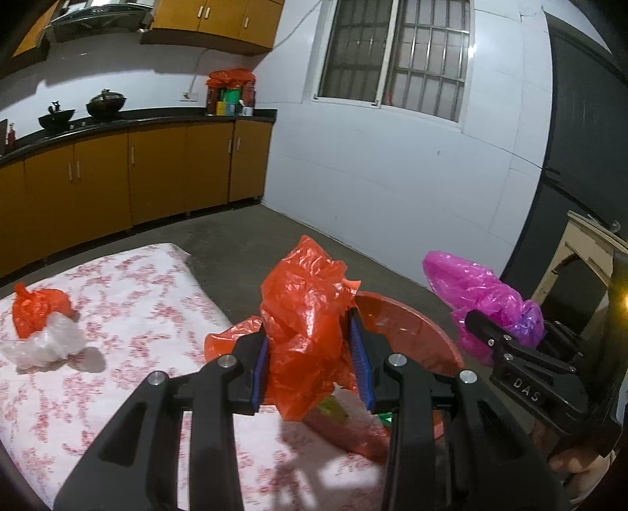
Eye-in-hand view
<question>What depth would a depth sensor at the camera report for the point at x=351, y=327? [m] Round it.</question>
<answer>0.1 m</answer>
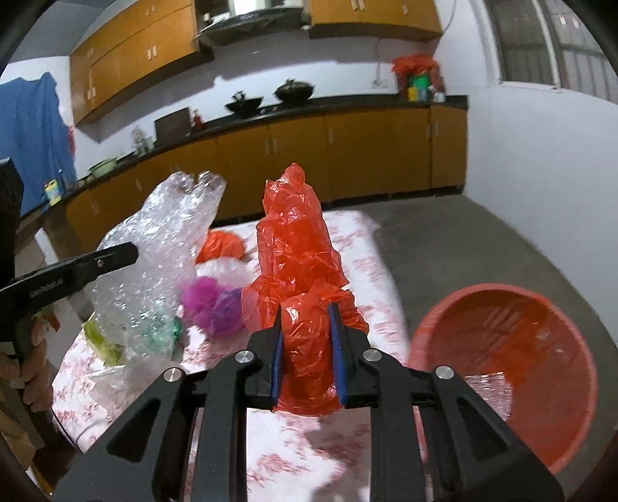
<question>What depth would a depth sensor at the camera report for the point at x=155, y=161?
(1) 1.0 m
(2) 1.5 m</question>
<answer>2</answer>
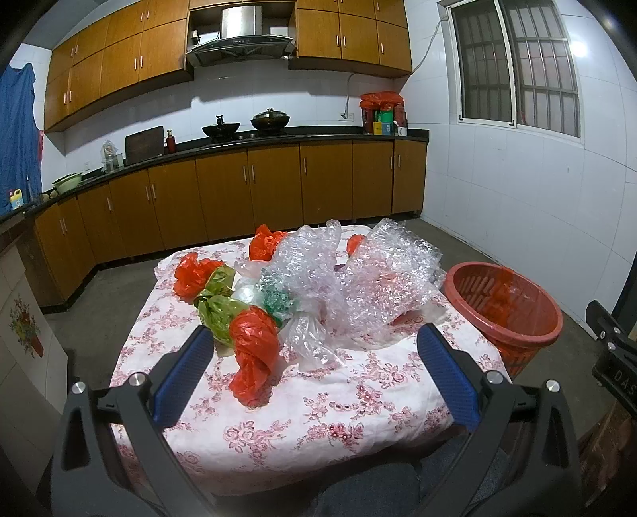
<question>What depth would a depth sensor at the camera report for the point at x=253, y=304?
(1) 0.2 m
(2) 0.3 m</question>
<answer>2</answer>
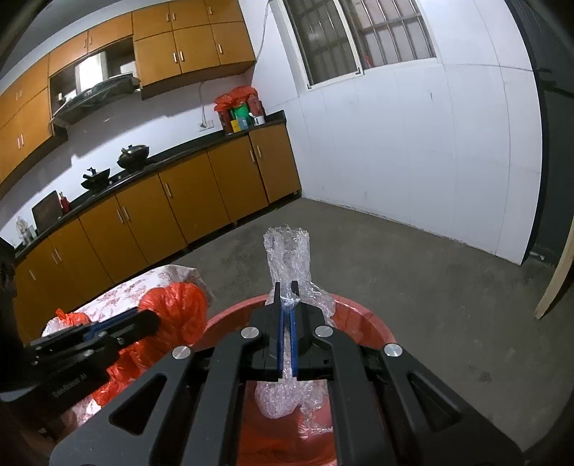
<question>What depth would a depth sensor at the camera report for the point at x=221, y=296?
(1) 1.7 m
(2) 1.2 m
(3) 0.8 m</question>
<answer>2</answer>
